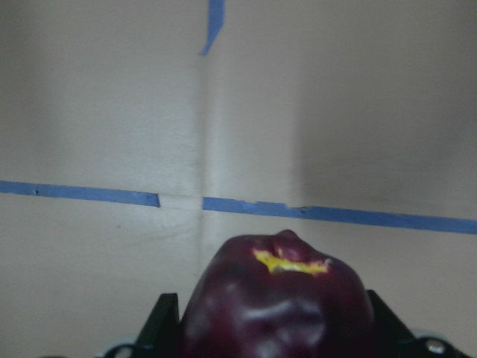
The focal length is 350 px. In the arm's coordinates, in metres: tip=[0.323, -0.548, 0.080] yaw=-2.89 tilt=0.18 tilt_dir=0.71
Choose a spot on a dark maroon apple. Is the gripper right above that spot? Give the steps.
Dark maroon apple: at (272, 297)
Where the gripper would land: (265, 303)
Gap right in the picture ≈ 0.005 m
Gap up in the picture ≈ 0.014 m
Picture right, in the arm's axes = (cos(yaw), sin(yaw)) = (cos(-2.89), sin(-2.89)) = (-0.969, -0.249)
Picture up, in the arm's axes = (-sin(yaw), cos(yaw)) = (0.249, -0.969)
Move = gap right · picture right + gap up · picture up = 0.005 · (-0.969, -0.249) + 0.014 · (0.249, -0.969) = (-0.001, -0.015) m
Target = tip + move = (0.323, -0.548) + (-0.001, -0.015) = (0.322, -0.563) m
Length of the move = √((-0.001)² + (-0.015)²) = 0.015 m
Lined up (within 0.02 m)? 0.015 < 0.02, so yes
